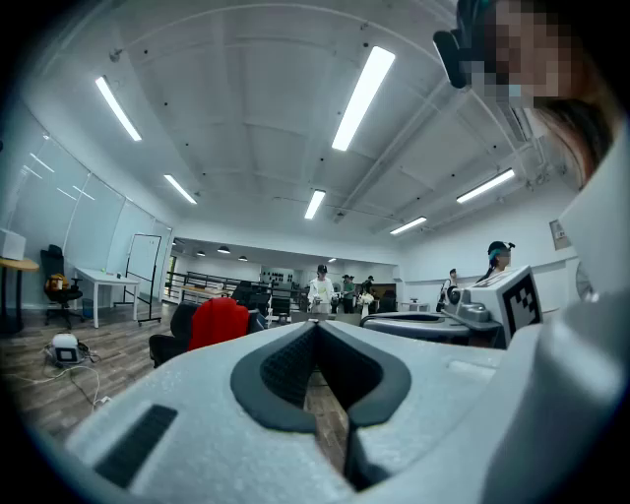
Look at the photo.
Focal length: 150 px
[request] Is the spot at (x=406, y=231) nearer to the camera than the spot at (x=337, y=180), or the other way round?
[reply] the spot at (x=337, y=180)
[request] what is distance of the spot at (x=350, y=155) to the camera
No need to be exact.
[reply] 2.8 m
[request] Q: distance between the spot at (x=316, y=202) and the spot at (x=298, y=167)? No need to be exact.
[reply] 1.2 m
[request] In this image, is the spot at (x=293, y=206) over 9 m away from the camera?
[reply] no
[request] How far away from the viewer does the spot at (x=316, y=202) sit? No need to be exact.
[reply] 3.1 m
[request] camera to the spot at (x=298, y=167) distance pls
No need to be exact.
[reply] 3.4 m
